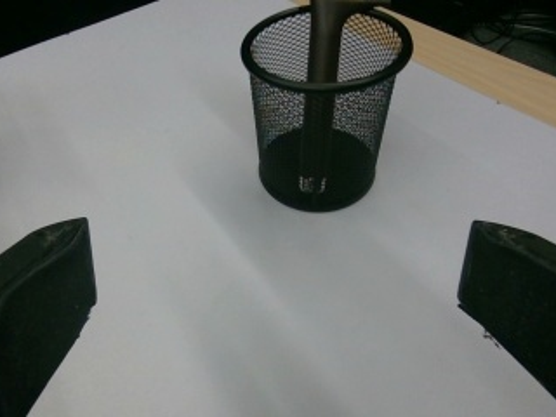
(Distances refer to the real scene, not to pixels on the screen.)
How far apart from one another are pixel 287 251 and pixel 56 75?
331 mm

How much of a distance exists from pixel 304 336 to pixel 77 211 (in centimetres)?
18.4

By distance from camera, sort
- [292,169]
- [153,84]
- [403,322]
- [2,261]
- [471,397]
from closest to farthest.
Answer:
[2,261] < [471,397] < [403,322] < [292,169] < [153,84]

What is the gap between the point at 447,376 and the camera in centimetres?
18.9

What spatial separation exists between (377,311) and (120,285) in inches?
5.97

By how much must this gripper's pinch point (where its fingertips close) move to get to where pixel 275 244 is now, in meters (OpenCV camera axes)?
(-0.001, 0.014, 0.127)

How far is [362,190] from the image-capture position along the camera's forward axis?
255mm

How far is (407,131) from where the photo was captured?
11.86 inches

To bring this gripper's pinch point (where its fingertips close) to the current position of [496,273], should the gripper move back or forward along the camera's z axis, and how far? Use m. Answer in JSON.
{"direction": "back", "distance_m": 0.030}

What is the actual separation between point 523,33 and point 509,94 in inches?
61.00

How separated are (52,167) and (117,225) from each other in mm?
94

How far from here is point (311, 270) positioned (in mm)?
228

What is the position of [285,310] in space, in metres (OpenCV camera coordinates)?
(0.004, 0.057, 0.212)

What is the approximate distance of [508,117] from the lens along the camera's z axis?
30.4 cm

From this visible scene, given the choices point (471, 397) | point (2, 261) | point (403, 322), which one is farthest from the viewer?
point (403, 322)

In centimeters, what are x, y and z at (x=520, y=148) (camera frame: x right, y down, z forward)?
(17.1, -4.3, 28.3)

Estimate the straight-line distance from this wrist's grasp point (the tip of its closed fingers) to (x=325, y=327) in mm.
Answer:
111

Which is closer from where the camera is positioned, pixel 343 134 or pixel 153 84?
pixel 343 134

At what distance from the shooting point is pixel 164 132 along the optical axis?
0.315 meters

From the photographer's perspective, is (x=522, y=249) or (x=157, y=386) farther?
(x=157, y=386)

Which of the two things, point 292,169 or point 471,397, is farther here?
point 292,169

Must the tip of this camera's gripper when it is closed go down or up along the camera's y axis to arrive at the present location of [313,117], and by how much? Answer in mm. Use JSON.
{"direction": "up", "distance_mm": 55}

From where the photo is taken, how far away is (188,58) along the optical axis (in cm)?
39.2

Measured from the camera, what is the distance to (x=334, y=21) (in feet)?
0.658

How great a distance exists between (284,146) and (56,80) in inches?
11.85

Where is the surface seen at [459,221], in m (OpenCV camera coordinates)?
(0.112, 0.008, 0.245)

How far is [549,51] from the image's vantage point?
4.914 ft
